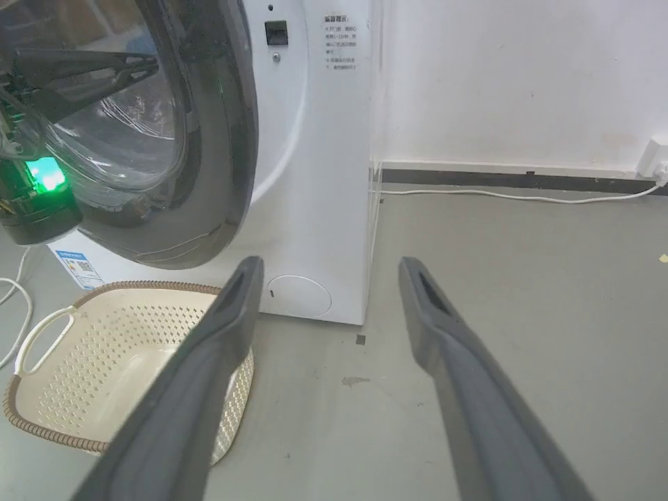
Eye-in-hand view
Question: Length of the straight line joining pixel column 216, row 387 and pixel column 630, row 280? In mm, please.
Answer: Around 890 millimeters, point to point.

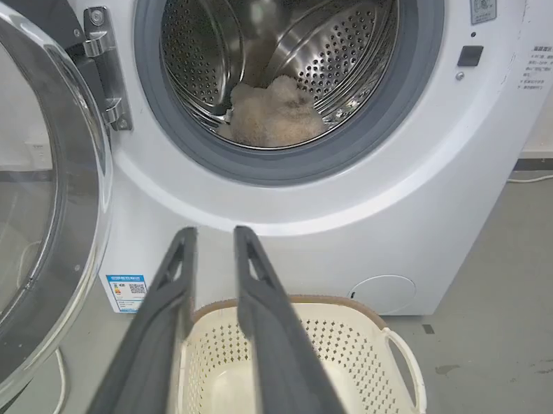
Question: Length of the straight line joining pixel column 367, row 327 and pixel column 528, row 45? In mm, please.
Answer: Around 398 millimeters, point to point.

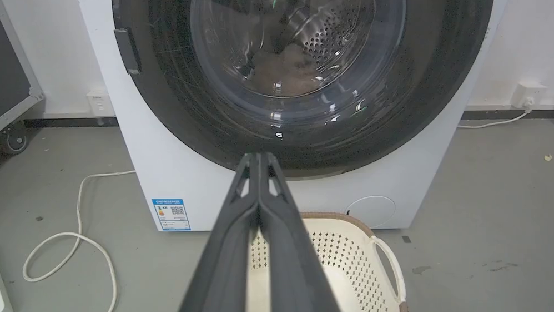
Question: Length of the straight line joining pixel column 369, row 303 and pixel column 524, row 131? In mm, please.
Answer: Around 1035 millimeters, point to point.

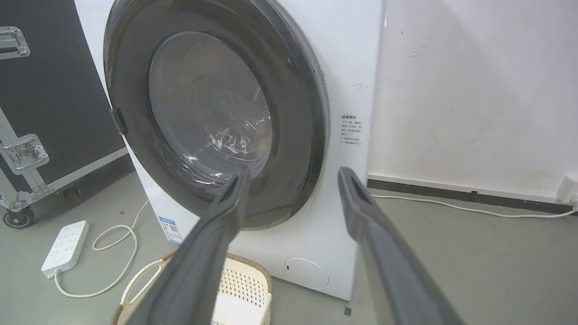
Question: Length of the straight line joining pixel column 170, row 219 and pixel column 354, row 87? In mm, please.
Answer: Around 644 millimeters, point to point.

